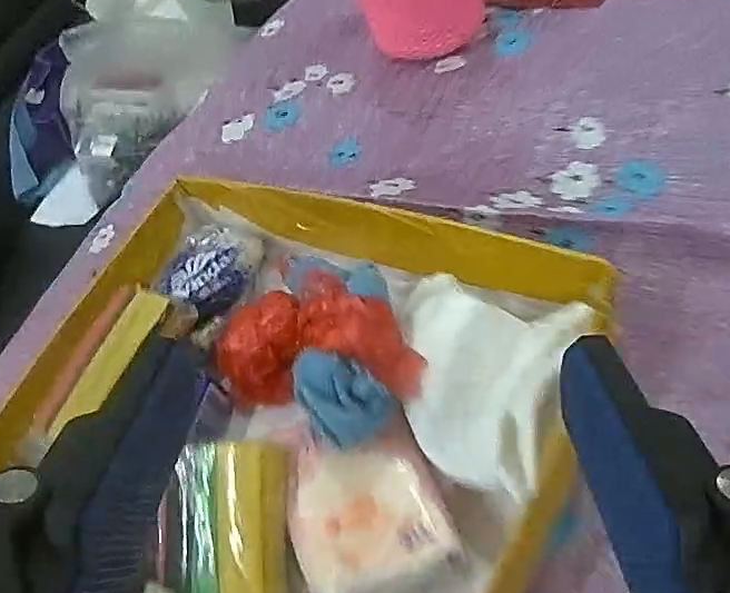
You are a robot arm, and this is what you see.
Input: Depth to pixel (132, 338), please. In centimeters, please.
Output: 28.0
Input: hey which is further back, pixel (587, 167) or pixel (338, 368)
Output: pixel (587, 167)
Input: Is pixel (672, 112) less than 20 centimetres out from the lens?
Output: No.
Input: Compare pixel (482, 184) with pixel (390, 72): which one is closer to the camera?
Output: pixel (482, 184)
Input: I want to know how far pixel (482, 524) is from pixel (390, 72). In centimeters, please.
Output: 28.3
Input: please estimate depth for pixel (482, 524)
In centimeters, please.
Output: 23.6
